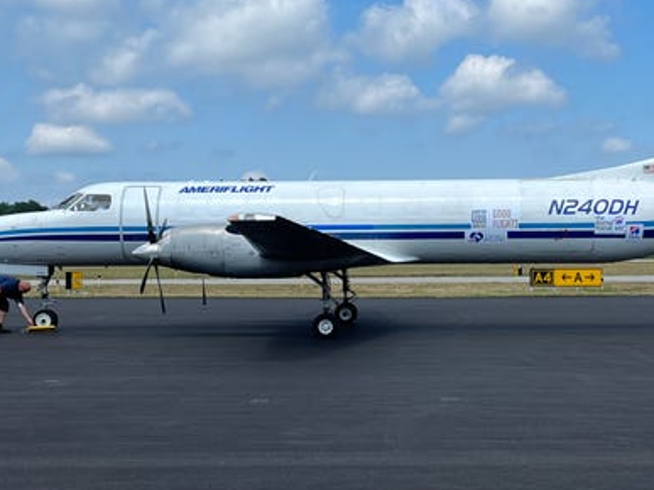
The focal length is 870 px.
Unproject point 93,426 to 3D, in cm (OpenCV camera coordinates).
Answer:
(-282, 220, 1071)

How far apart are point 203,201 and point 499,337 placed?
8031mm

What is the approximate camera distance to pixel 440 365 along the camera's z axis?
50.0 ft

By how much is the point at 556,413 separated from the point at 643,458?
237cm

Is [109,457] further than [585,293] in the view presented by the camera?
No

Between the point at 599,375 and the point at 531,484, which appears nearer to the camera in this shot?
the point at 531,484

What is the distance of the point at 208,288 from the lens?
121 ft

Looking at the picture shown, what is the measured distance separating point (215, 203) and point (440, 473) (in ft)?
47.8

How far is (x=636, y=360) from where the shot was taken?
15662mm

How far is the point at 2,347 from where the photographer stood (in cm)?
1885

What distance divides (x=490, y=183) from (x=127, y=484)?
15.0 meters

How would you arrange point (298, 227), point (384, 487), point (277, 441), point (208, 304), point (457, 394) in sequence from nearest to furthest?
1. point (384, 487)
2. point (277, 441)
3. point (457, 394)
4. point (298, 227)
5. point (208, 304)

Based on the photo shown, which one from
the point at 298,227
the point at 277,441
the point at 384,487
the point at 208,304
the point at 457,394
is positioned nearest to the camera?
the point at 384,487

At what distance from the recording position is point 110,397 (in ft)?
41.7

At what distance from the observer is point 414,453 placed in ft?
29.6

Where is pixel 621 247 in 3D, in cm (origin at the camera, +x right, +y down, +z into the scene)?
(708, 6, 2063)

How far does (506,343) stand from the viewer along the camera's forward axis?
18267 millimetres

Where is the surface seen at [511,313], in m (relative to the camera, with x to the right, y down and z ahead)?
(5.36, 1.99, 25.07)

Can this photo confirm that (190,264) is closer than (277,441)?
No

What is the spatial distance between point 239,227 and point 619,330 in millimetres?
9657

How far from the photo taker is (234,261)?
18.8 meters

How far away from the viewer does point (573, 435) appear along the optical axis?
9753 millimetres

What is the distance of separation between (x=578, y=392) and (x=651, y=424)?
7.25 ft
